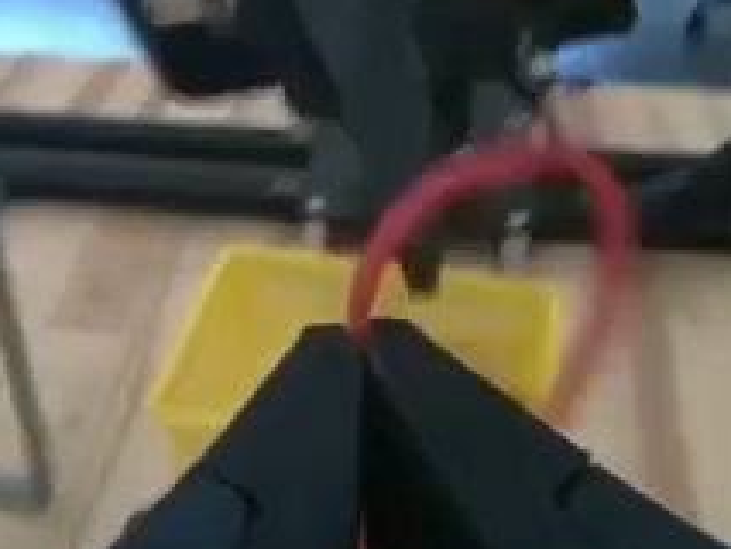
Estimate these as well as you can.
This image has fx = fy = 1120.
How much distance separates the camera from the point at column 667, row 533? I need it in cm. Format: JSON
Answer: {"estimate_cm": 6.8}
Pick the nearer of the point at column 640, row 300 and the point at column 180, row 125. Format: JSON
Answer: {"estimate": "point at column 640, row 300"}
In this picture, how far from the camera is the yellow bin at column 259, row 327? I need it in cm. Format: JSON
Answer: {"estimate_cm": 52.2}
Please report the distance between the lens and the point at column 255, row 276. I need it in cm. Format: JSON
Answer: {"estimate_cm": 51.2}
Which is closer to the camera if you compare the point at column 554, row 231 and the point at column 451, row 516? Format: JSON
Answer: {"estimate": "point at column 451, row 516"}
